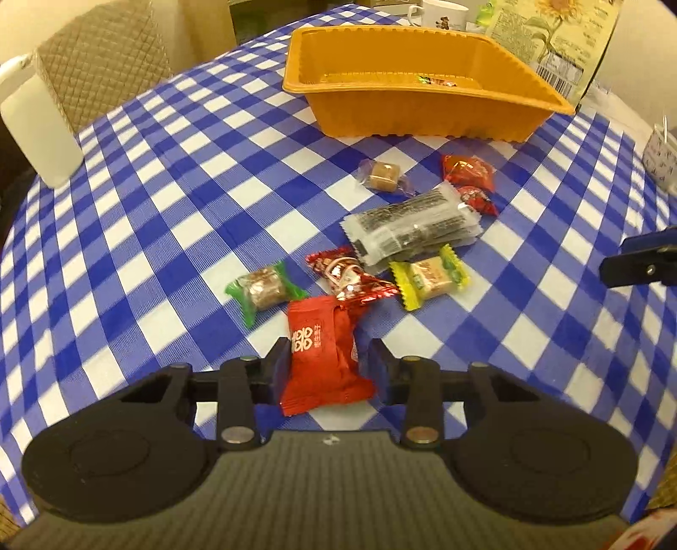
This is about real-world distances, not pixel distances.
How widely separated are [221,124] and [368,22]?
1.416 feet

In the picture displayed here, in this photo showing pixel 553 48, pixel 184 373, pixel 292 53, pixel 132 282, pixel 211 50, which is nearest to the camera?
pixel 184 373

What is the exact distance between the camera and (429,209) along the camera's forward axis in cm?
19.8

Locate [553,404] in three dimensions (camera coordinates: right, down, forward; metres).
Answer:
(0.058, 0.035, 0.060)

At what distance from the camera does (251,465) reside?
50mm

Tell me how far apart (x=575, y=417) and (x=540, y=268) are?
0.175m

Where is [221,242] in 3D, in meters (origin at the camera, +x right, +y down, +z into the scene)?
(-0.078, -0.018, 0.215)

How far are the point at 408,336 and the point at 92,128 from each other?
51.2cm

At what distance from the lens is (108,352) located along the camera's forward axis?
17.0cm

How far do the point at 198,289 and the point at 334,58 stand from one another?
334mm

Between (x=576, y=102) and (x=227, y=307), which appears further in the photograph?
(x=576, y=102)

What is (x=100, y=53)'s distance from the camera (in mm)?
631

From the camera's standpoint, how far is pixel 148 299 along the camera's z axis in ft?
0.630

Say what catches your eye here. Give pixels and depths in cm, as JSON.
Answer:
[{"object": "orange tray", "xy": [419, 114], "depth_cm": 24.5}, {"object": "shiny red candy", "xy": [345, 275], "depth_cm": 18.1}, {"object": "yellow-green candy", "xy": [429, 276], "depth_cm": 18.4}, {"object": "brown cube candy", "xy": [383, 174], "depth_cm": 23.1}, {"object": "green-wrapped candy", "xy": [264, 289], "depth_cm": 18.2}, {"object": "red snack packet", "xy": [323, 356], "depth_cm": 14.1}]

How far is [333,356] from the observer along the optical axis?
14.0cm

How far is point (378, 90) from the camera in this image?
0.218m

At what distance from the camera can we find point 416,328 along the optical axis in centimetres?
17.8

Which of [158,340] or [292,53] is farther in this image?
[292,53]
